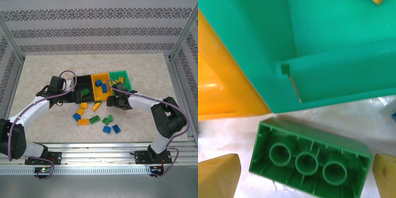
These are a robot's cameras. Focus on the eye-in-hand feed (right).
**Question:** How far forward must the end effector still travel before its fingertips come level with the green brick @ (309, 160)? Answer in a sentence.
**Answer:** Ignoring sideways offset, the green brick @ (309, 160) is ahead of the fingertips along the tool axis by 1cm.

